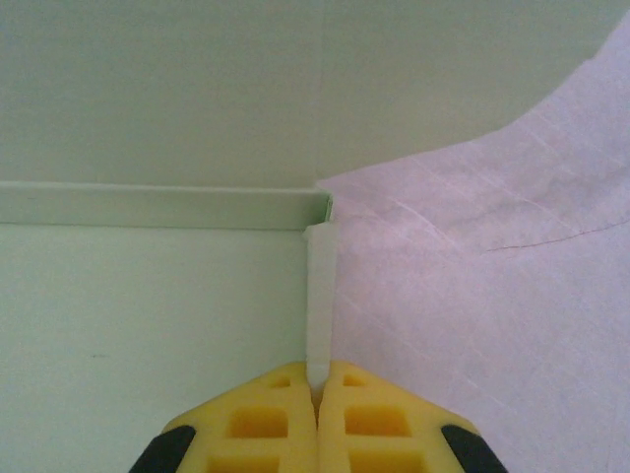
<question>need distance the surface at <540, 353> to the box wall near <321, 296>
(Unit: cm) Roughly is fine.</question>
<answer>approximately 8 centimetres</answer>
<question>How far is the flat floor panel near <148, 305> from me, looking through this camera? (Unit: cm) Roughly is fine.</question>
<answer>approximately 12 centimetres</answer>
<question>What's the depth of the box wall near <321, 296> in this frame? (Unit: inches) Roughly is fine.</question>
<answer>approximately 4 inches</answer>
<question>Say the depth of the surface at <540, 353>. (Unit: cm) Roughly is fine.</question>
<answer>approximately 12 centimetres</answer>
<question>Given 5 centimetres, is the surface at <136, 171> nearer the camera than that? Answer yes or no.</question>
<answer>no</answer>
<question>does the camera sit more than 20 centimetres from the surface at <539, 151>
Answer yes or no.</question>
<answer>no</answer>
